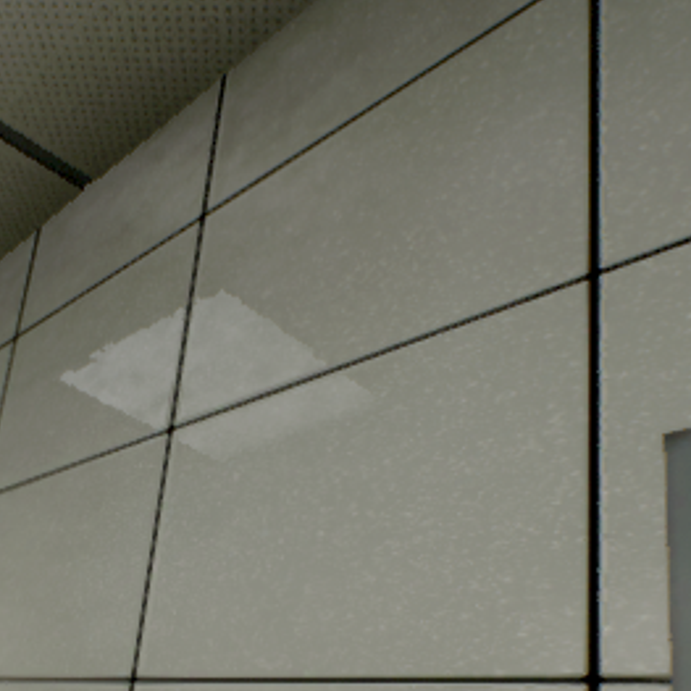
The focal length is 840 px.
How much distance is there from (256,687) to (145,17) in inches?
55.6

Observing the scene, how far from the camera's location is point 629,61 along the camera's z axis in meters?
1.26

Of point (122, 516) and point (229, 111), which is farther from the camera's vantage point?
point (229, 111)

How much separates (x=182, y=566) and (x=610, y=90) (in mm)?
918

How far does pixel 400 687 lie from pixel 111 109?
1.60m

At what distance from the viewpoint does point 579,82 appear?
1.30m

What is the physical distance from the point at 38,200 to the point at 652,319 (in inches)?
72.6

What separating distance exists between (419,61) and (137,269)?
76 centimetres

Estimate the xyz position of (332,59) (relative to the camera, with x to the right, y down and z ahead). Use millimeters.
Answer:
(-47, -508, 1751)

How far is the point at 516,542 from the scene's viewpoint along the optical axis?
1025 mm

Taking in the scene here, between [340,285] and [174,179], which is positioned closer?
[340,285]

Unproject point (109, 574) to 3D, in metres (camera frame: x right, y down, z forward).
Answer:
(-0.46, 0.44, 1.54)

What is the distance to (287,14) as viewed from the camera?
6.26 feet

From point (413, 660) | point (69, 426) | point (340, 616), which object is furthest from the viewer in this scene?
point (69, 426)

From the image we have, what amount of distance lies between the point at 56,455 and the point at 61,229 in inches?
30.1

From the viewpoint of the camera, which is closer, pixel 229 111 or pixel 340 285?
pixel 340 285

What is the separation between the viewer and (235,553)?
1332 millimetres

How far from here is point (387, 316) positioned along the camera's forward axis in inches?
52.9

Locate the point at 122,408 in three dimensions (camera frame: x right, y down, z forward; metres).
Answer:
(-0.48, 0.13, 1.76)

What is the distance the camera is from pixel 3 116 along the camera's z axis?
2.13 m

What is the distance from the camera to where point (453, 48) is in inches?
59.7

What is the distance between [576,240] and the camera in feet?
3.86

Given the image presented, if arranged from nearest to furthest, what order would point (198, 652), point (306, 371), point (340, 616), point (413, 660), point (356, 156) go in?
point (413, 660)
point (340, 616)
point (198, 652)
point (306, 371)
point (356, 156)
